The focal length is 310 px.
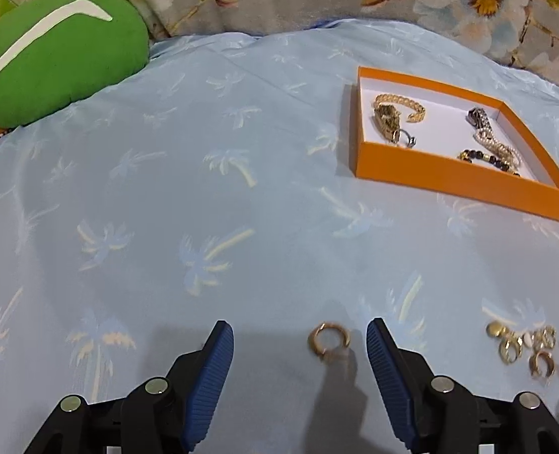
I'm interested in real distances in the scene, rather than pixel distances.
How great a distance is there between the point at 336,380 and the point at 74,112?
0.45 metres

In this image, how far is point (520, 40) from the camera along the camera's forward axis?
37.3 centimetres

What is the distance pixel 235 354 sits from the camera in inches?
5.12

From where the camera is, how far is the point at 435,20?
1.349ft

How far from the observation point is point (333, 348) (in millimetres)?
131

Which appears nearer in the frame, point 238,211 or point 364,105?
point 238,211

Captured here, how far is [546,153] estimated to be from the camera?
0.734 ft

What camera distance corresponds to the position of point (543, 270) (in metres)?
0.16

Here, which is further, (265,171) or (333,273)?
(265,171)

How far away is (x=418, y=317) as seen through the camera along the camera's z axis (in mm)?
142

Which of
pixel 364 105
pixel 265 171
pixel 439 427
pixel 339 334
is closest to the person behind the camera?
pixel 439 427

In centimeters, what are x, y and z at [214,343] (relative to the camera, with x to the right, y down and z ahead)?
(-2.3, 4.0, 10.0)

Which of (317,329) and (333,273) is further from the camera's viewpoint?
(333,273)

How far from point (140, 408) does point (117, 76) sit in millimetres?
511

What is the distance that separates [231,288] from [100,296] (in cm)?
7.6

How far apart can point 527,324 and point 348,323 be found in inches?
4.43

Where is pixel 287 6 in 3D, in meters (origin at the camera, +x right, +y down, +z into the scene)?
(0.008, -0.388, 0.443)

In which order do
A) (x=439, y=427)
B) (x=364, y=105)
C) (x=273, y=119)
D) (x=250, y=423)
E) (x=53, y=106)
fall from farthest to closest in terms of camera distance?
(x=53, y=106) → (x=364, y=105) → (x=273, y=119) → (x=250, y=423) → (x=439, y=427)

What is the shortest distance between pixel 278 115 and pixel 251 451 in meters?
0.28

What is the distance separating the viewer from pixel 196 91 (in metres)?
0.34

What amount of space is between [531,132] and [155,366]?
1.316 ft

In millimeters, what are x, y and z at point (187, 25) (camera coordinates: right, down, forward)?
(-178, -379, 476)

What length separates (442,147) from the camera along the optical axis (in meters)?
0.27
